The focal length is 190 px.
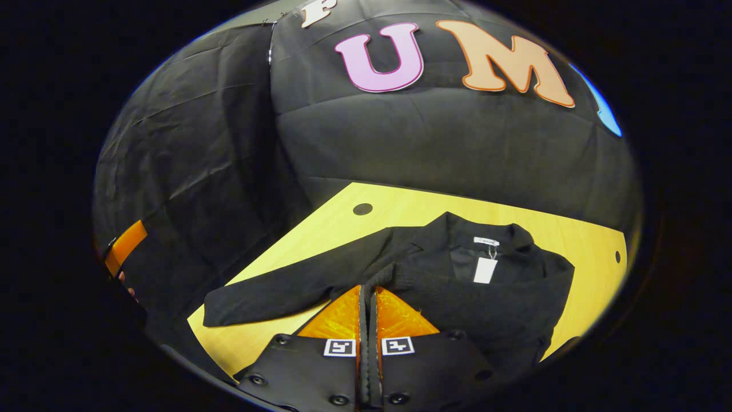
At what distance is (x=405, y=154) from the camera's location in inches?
21.59

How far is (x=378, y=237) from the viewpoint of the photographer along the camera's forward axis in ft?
1.330

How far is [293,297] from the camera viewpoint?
0.970 feet

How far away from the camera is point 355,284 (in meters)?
0.301

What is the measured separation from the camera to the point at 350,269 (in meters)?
0.337

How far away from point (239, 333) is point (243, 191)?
678mm

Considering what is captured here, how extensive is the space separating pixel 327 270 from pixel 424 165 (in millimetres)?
442

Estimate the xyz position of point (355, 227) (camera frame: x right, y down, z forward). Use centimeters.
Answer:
(-1.6, 0.9, 46.6)

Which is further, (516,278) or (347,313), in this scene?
(516,278)

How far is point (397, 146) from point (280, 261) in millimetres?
501

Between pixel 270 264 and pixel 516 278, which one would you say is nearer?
pixel 516 278

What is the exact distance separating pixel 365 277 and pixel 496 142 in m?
0.493

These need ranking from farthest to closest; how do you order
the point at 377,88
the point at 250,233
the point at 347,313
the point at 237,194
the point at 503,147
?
the point at 250,233
the point at 237,194
the point at 377,88
the point at 503,147
the point at 347,313

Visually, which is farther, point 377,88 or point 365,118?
point 365,118

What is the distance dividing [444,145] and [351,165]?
0.356 meters

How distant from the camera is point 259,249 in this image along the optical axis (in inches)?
32.70

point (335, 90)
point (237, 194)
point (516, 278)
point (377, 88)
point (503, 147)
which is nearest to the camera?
point (516, 278)

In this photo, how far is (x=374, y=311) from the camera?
10.3cm

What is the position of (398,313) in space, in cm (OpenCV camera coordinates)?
(2.2, 6.0, 9.9)

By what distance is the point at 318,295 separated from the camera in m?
0.287

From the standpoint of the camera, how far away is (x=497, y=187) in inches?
17.04

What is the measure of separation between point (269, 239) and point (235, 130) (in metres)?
0.621

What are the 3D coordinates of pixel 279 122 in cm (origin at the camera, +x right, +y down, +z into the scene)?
(-39.7, -55.7, 72.6)
